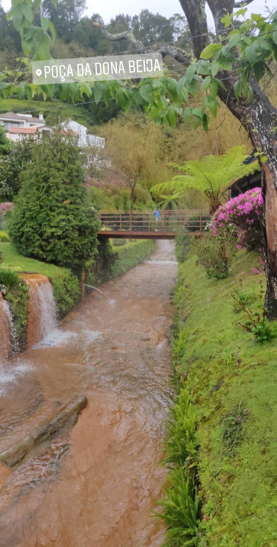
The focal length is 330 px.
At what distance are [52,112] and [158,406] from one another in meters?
40.1

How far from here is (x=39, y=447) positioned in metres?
4.89

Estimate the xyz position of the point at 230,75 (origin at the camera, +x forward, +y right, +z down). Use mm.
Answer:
(3896, 1081, -2327)

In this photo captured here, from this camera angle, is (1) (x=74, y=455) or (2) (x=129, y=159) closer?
(1) (x=74, y=455)

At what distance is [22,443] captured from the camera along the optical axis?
4805mm

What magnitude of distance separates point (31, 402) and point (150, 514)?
3151 millimetres

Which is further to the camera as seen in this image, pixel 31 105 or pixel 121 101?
pixel 31 105

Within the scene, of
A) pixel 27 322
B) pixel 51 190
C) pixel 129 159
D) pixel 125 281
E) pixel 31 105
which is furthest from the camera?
pixel 31 105

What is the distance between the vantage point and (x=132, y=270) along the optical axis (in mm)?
19391

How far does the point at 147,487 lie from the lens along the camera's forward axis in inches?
165

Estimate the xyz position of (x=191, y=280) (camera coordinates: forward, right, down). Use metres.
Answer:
(11.01, 1.77, 0.23)

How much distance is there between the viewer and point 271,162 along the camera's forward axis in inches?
158

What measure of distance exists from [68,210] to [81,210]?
49cm

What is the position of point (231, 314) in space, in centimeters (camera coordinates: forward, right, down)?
(609, 171, 75)

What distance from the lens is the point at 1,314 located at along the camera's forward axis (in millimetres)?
7672

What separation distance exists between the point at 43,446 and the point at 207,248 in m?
6.15

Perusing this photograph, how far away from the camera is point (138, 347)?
8.65 m

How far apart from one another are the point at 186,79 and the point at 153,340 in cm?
782

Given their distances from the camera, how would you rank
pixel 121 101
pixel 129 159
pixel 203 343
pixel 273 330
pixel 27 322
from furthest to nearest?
pixel 129 159 > pixel 27 322 > pixel 203 343 > pixel 273 330 > pixel 121 101

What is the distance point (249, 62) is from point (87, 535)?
14.8 feet

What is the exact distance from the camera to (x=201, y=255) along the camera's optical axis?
9.34 meters

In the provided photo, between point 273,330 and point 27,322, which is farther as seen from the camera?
point 27,322

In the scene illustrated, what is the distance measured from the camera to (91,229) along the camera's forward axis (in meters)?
12.3
